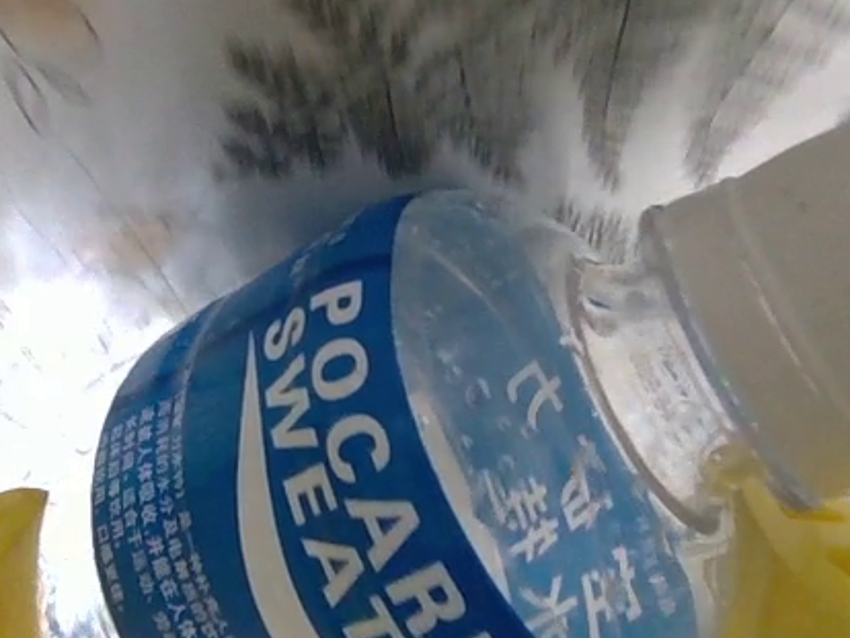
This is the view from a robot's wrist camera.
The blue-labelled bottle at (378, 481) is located 1.3 in from the end effector's fingertips.
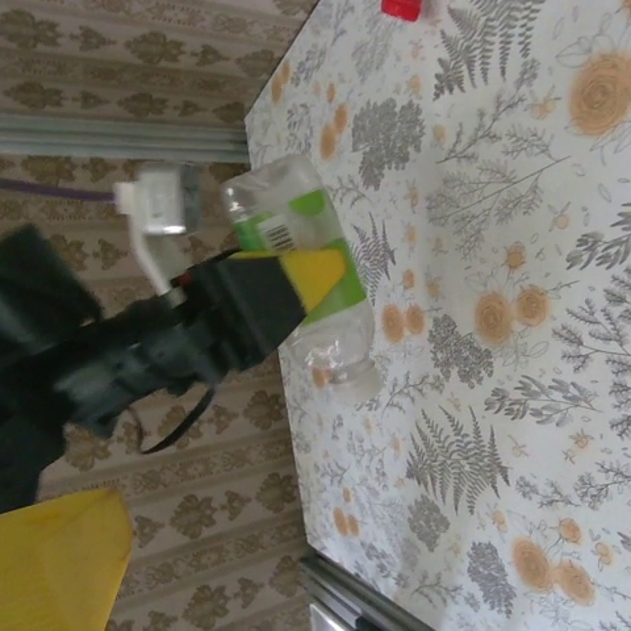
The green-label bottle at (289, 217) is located 8.9 in from the end effector's fingertips.
